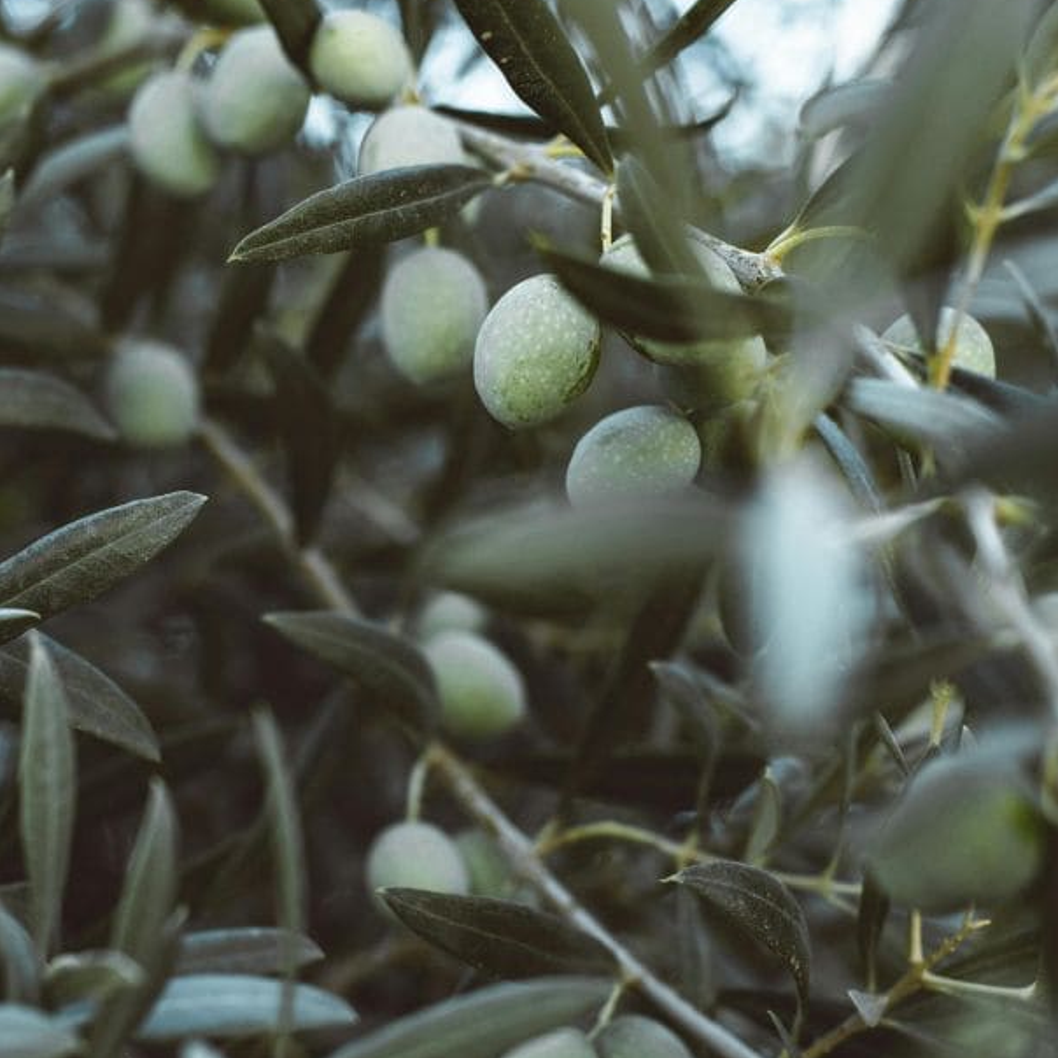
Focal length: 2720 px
Ranking the spot at (524, 37) and the unripe olive located at (959, 836) by depth, the farther comes out as the spot at (524, 37).
The real-world distance between the unripe olive located at (959, 836) and the spot at (524, 37) is approximately 0.129 m.
Seen from the camera, the spot at (165, 121) lies at a depth of 0.529 m.
